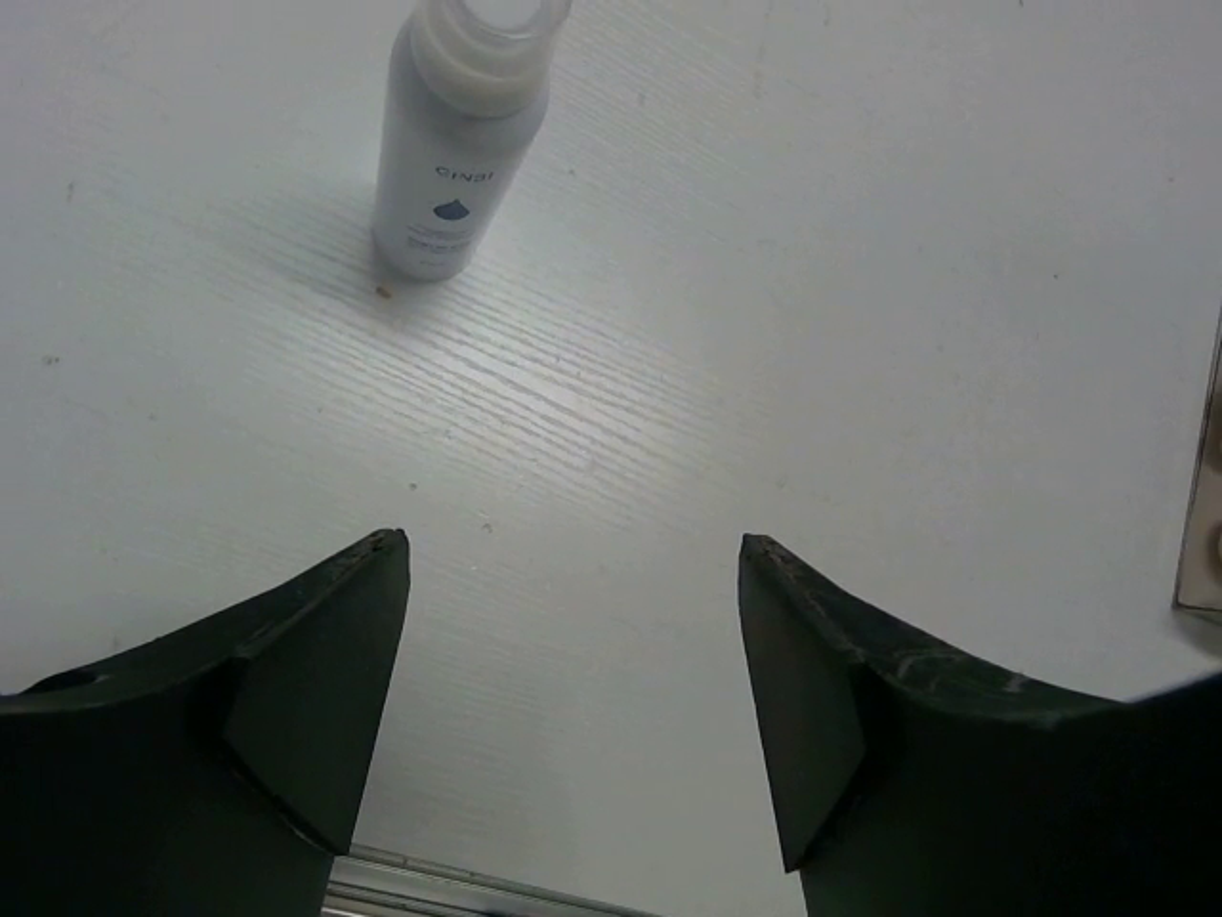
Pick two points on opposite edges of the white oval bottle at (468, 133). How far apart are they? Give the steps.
Physical size ≈ 4.0 cm
Edge pixels: (386, 114), (527, 147)
Apparent size = √((527 - 386)² + (147 - 114)²) = 145 px
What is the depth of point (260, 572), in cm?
28.4
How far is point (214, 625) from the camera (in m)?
0.094
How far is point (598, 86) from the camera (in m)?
0.341
